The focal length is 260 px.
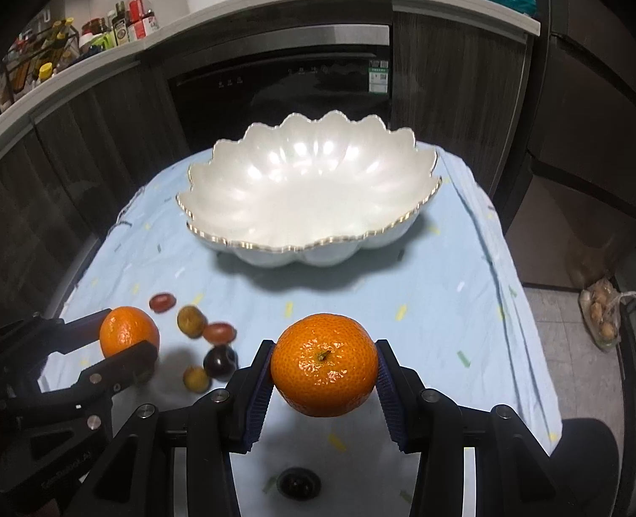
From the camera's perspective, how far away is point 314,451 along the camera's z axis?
14.1 centimetres

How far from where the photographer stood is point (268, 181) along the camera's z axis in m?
0.35

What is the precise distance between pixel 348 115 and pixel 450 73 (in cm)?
27.3

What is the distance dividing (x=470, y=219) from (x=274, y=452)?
30.9 centimetres

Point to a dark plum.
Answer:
(221, 361)

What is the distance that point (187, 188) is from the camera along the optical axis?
378 millimetres

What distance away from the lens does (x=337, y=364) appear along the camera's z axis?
89 millimetres

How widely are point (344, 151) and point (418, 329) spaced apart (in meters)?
0.27

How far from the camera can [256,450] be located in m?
0.14

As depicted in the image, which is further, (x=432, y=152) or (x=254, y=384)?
(x=432, y=152)

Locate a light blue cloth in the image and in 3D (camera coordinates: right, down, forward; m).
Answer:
(447, 289), at (0.117, 0.027, 0.213)

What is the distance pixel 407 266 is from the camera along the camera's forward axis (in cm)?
23.7

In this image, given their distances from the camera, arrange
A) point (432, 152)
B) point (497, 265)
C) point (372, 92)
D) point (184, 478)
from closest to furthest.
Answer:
point (184, 478), point (497, 265), point (432, 152), point (372, 92)

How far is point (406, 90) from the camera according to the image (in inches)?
18.91

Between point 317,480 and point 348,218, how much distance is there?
0.811 feet

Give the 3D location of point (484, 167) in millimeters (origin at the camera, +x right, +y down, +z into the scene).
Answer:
(447, -256, 569)

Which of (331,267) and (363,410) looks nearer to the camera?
(363,410)

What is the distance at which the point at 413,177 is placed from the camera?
0.882 feet

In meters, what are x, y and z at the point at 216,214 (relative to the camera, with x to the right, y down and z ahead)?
(-0.118, -0.053, 0.283)
